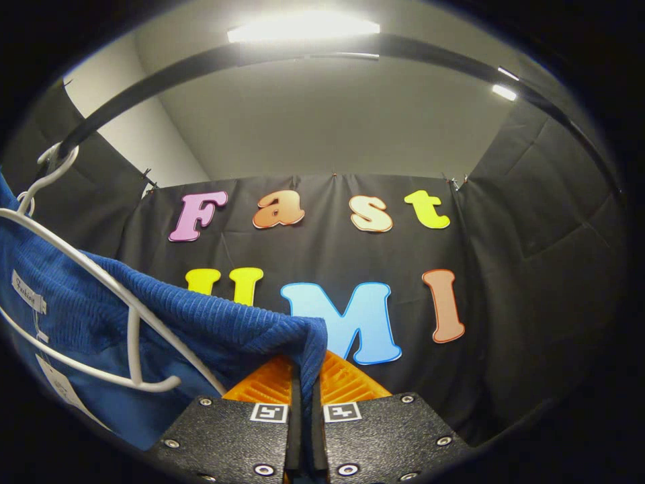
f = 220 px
Q1. What depth would a depth sensor at the camera report for the ribbed blue garment at column 224, row 323?
A1. 0.105 m

Q2. How far is the point at column 448, row 169 from me, looking through this camera?
A2. 2.504 m

Q3. How far back from the lens is the point at column 454, row 128?
A3. 1.785 m

Q4. How much distance separates the camera from the point at column 468, row 207?
A4. 0.842 m

Q5. Estimate the camera's range to the point at column 189, row 277.
A5. 0.715 m

Q6. distance from camera to the point at column 332, row 345?
A6. 0.534 m

Q7. Is the point at column 195, row 290 nearer the camera than the point at column 171, row 136, or is it the reverse?
A7. the point at column 195, row 290

